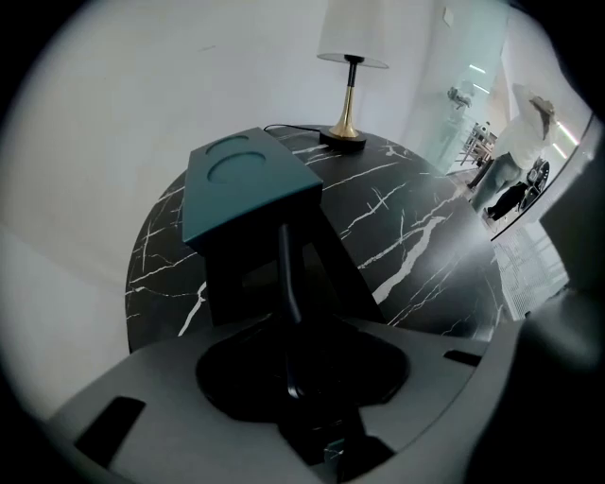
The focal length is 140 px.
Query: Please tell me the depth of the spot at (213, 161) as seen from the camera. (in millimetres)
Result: approximately 166 mm
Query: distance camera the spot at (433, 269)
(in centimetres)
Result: approximately 15.6 cm
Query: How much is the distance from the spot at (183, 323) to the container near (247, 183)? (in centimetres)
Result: approximately 17.4 cm
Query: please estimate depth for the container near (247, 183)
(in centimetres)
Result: approximately 13.6 cm
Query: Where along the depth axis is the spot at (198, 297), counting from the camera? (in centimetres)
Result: approximately 13.8 cm
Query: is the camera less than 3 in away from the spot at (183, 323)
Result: no
